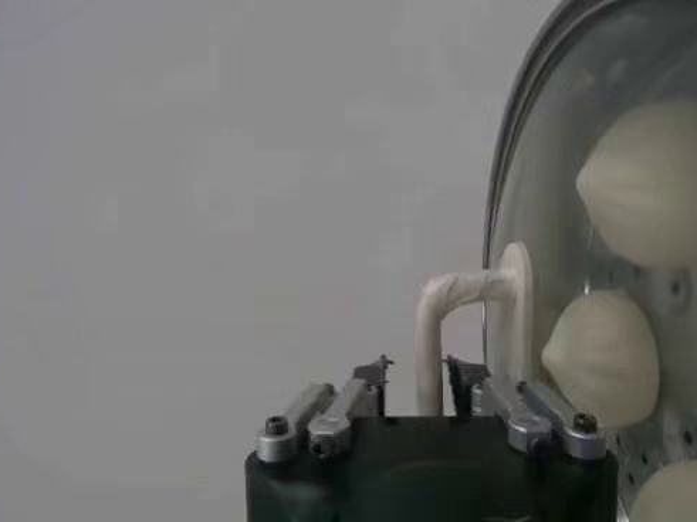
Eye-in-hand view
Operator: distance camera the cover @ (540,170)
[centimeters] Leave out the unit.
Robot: 25.7
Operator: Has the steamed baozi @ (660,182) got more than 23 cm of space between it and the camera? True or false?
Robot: false
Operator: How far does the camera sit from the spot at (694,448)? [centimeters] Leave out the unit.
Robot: 19.9
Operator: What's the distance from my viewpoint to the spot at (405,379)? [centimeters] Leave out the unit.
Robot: 48.4
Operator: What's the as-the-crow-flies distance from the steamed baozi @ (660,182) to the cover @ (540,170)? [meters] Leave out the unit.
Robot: 0.089
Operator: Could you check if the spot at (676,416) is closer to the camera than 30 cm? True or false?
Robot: true
